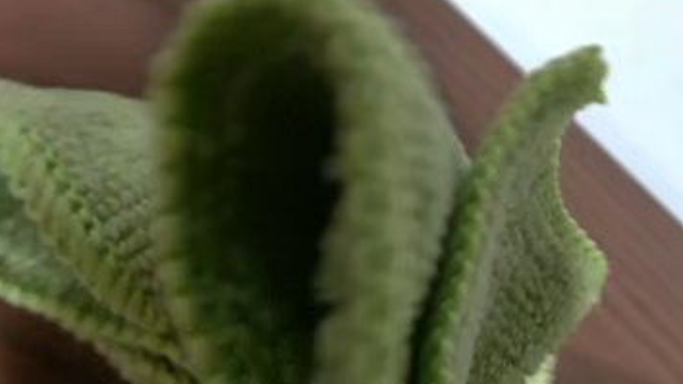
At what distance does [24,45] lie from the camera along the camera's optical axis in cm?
14.0

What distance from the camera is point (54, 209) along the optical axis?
0.333ft

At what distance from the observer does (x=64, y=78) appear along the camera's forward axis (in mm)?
142

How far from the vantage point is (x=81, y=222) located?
0.101m

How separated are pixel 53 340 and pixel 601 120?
0.205m

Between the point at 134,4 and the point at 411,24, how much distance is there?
84mm

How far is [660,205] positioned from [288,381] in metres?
0.219

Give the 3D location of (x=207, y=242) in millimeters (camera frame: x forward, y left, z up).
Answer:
(88, 18, -7)

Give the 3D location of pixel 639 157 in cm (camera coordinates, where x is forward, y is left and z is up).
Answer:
(24.8, -12.1, 1.4)

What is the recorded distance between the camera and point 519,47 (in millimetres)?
224

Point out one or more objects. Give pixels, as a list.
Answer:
- cloth (319, 274)

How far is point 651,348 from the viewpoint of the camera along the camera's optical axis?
22.6 cm

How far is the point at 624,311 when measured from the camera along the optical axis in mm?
222

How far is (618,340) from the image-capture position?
0.217 metres
